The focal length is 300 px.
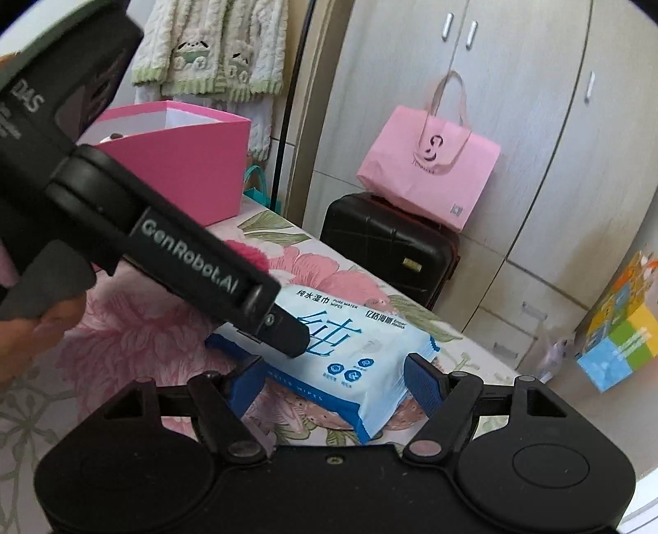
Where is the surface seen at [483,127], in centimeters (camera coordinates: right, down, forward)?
(41.1, -44.9, 68.1)

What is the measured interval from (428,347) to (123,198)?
0.515ft

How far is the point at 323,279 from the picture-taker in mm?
272

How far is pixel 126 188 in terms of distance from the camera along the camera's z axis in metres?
0.076

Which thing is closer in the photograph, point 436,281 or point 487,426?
point 487,426

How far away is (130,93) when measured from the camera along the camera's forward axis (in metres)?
1.014

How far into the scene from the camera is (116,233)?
0.254ft

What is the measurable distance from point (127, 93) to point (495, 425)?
1.745 meters

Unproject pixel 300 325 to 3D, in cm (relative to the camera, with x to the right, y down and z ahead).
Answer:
(-1.6, 1.7, 14.9)

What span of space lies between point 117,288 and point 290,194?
111.4 centimetres

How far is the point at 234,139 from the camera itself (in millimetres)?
258

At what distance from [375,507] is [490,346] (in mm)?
1099

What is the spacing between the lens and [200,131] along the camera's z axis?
0.220 meters

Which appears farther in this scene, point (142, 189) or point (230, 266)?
point (230, 266)

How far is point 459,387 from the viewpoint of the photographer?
0.088 metres

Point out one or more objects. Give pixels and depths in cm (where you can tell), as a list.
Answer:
- fluffy magenta pom-pom (251, 253)
- wardrobe (513, 123): 62.6 cm

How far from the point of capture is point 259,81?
0.883 m
